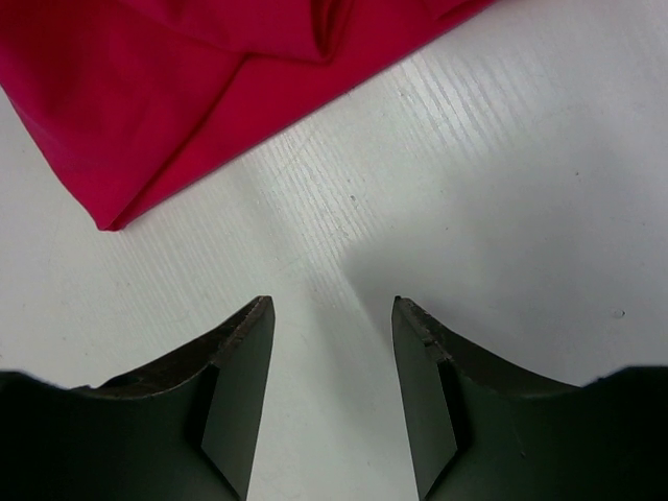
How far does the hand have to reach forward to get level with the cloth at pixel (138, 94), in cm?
8.6 cm
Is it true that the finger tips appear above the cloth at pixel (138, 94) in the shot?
no
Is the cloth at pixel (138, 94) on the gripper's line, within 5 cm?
no
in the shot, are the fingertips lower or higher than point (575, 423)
higher
